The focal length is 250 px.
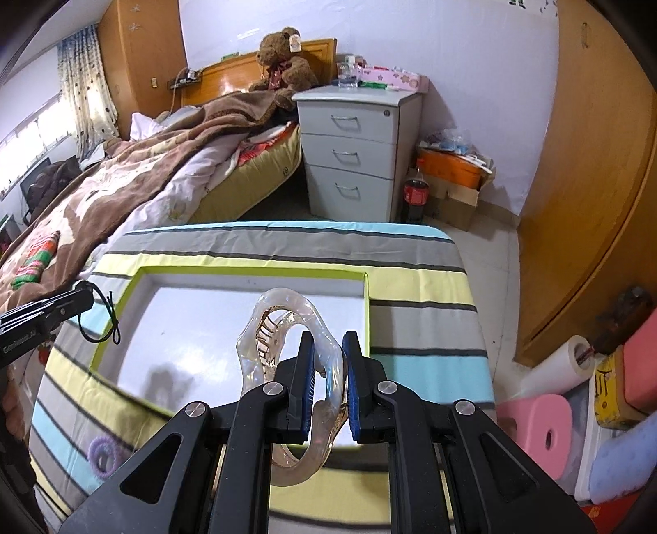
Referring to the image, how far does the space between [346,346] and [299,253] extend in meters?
0.204

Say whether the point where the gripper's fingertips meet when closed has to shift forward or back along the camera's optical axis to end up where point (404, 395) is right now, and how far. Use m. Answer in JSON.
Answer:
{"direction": "back", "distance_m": 0.055}

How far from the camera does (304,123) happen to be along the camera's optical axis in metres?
0.832

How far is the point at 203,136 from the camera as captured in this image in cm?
70.8

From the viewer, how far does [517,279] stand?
0.852 metres

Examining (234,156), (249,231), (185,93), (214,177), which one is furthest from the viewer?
(185,93)

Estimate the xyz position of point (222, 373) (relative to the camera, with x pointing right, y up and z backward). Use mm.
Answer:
(-93, -88, -202)

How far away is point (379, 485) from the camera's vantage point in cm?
13.6

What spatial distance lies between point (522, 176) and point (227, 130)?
4.336 ft

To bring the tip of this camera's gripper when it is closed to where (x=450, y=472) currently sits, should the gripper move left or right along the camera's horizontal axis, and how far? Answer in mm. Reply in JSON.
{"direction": "right", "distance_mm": 35}

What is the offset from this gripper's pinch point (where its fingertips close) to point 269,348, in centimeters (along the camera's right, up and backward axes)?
(-3.0, 0.0, 0.8)

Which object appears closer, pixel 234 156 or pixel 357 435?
pixel 357 435

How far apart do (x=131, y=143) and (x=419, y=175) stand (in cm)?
176.2

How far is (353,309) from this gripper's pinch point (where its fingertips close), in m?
0.114

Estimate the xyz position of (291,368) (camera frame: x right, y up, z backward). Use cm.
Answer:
(-1.4, -3.6, -9.3)

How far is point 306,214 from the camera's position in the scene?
1174mm

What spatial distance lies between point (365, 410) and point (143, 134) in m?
2.018

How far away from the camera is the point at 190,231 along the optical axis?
1.145 feet

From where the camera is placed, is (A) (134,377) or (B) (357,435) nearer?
(B) (357,435)

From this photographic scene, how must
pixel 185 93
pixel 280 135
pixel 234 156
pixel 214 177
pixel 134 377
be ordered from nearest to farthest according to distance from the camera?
pixel 134 377, pixel 214 177, pixel 234 156, pixel 280 135, pixel 185 93

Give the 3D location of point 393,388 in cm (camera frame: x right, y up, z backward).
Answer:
(2.3, -3.8, -7.8)

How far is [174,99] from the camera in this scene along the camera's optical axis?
1411mm

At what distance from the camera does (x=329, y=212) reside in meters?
1.113

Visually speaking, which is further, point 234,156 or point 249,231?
point 234,156

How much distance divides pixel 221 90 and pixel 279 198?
1.040 m

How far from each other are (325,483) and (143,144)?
5.295 feet

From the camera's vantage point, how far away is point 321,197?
1.073 m
